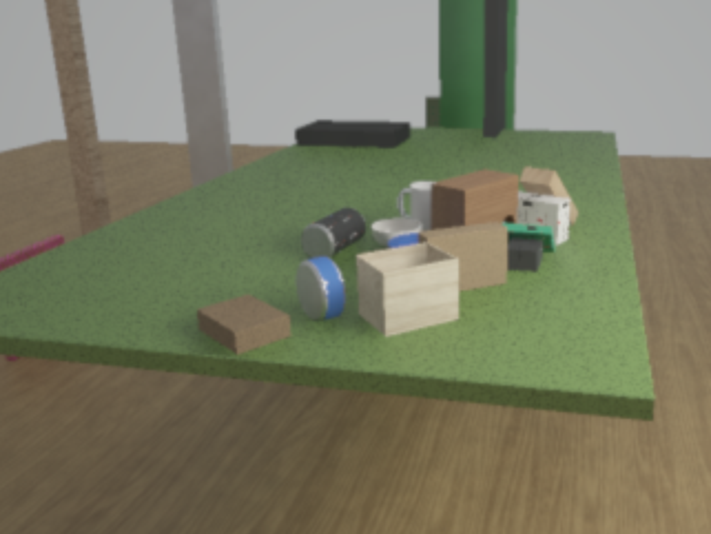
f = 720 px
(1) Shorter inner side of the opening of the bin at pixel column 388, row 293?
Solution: 8 cm
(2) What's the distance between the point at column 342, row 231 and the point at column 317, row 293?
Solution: 29 cm
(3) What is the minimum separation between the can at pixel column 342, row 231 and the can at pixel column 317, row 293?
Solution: 19 cm
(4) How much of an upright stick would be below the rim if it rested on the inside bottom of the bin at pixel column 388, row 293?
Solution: 8 cm
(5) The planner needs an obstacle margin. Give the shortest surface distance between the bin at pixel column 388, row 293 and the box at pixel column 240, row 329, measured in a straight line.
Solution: 11 cm
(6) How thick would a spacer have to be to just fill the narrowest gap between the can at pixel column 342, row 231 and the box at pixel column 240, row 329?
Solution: 23 cm
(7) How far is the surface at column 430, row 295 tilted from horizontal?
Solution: 90 deg
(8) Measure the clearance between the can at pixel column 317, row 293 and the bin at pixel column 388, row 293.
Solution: 3 cm
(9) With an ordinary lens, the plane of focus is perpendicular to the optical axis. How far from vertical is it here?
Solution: 19 deg
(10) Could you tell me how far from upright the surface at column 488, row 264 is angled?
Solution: 0 deg
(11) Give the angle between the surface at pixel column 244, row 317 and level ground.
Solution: 2 deg
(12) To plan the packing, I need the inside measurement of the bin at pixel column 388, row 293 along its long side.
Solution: 11 cm
